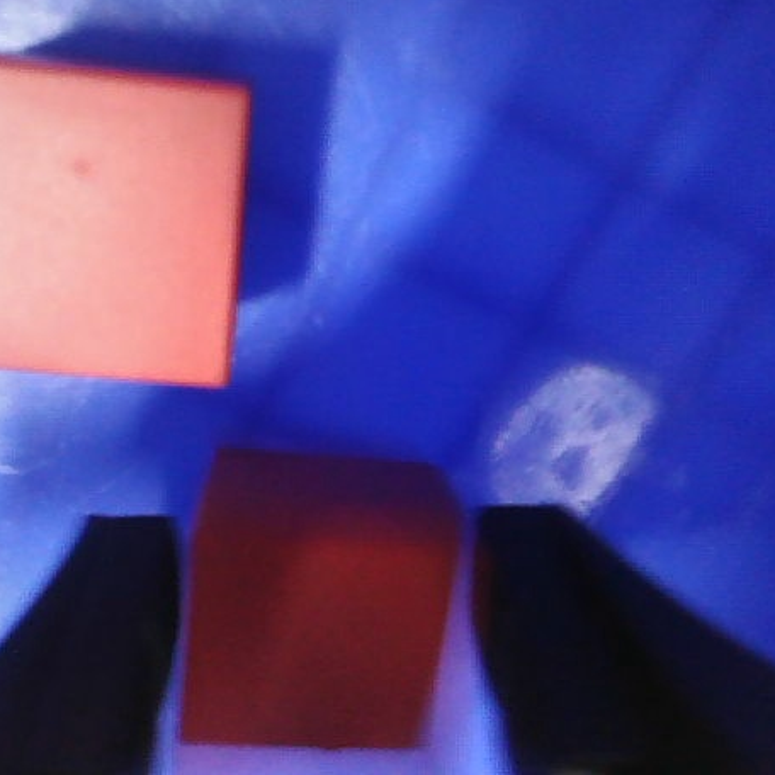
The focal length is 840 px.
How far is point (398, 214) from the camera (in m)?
0.125
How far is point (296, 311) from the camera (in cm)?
12.9
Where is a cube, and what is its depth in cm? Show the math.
Position in the image: (87, 187)
Edge pixels: (63, 373), (85, 68)
Size in pixels = √((85 - 63)² + (373 - 68)²) = 306 px
True size ≈ 3.4 cm
Depth = focal length × true size / size in pixels = 840 × 3.4 / 306 = 9.3 cm
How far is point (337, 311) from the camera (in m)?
0.130
